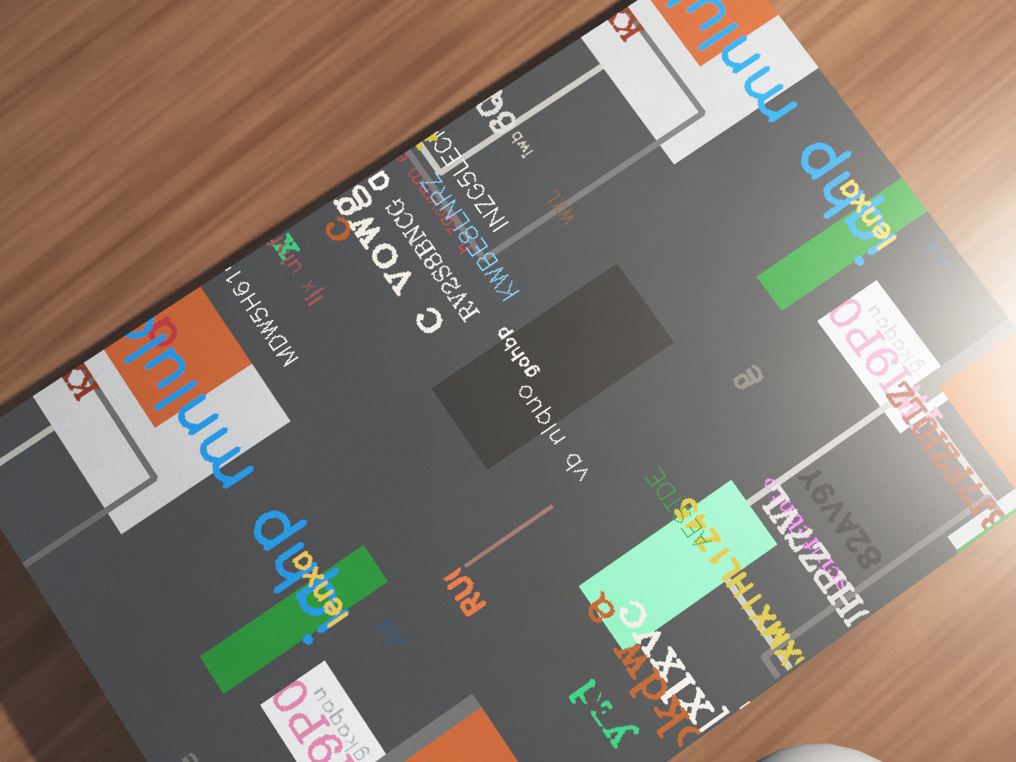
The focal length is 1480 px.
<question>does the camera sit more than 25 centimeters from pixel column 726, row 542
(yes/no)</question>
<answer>Yes.</answer>
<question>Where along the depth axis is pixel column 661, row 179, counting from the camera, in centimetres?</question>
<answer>Around 38.9 centimeters.</answer>
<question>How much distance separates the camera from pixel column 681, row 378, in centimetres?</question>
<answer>Around 38.0 centimeters.</answer>
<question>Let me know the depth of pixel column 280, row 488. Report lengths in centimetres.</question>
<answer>Around 37.5 centimeters.</answer>
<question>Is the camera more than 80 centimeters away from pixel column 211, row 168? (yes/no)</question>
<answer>No.</answer>
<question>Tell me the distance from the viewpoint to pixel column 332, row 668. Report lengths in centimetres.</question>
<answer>Around 36.8 centimeters.</answer>
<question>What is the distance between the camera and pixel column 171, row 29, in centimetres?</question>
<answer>Around 42.6 centimeters.</answer>
